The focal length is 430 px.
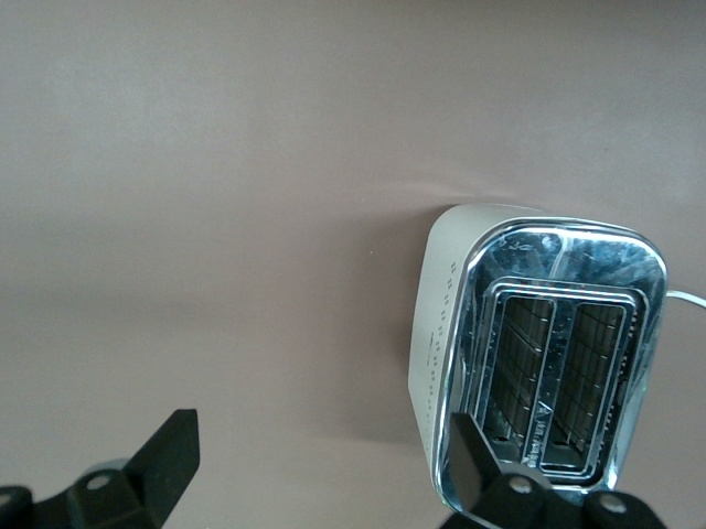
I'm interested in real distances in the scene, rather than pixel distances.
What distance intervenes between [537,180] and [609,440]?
26.6 cm

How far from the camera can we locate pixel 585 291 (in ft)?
0.991

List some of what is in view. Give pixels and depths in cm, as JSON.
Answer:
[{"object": "toaster", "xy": [539, 343], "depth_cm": 31.8}]

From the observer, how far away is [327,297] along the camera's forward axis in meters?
0.488

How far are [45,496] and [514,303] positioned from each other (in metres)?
0.617

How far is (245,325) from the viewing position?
1.621 ft

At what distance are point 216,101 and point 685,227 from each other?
0.534 m

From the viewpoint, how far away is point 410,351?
48.3 cm

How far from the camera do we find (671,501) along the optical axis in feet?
1.810

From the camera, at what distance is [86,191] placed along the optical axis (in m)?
0.460

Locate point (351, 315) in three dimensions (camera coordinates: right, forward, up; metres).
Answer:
(-0.005, 0.493, -0.057)

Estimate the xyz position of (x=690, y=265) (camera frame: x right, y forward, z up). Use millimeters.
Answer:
(385, 487, 1)

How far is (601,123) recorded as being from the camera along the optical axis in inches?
17.79

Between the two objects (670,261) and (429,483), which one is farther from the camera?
(429,483)

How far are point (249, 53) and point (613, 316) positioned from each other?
412mm

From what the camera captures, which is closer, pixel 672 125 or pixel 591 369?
pixel 591 369

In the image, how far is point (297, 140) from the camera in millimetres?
451
